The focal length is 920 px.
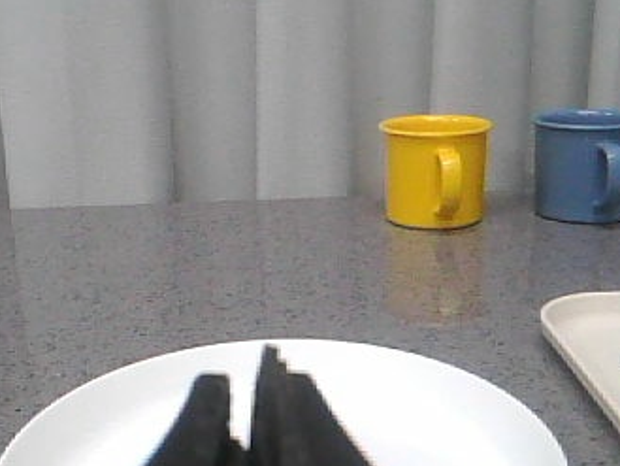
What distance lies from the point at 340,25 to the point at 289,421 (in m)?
0.628

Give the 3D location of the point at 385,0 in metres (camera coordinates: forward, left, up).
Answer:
(0.716, -0.058, 0.179)

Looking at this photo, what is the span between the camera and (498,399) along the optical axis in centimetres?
34.7

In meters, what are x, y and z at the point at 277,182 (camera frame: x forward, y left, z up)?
(0.737, 0.026, 0.041)

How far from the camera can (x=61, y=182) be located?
0.726 metres

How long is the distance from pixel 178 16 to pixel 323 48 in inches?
4.53

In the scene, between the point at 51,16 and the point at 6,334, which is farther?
the point at 51,16

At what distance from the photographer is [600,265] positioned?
0.551 metres

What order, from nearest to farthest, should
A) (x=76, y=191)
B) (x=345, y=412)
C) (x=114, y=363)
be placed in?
(x=345, y=412), (x=114, y=363), (x=76, y=191)

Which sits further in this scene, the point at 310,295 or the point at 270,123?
the point at 270,123

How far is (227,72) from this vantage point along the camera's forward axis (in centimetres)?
72.2

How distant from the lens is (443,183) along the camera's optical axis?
2.011 feet

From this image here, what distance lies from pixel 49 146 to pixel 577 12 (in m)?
0.420

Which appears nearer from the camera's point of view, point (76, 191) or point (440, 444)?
point (440, 444)

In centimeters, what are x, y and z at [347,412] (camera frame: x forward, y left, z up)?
(37.2, -1.5, -7.2)

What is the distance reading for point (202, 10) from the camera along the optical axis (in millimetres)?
709

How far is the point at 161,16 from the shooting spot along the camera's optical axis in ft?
2.303

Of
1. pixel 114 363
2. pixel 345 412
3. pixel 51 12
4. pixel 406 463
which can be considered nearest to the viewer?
pixel 406 463

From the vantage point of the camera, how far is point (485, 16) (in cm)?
70.4

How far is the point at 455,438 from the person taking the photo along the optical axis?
0.347 metres

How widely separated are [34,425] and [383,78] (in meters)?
0.473

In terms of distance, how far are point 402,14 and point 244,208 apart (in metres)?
0.193

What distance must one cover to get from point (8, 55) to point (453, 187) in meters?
0.348
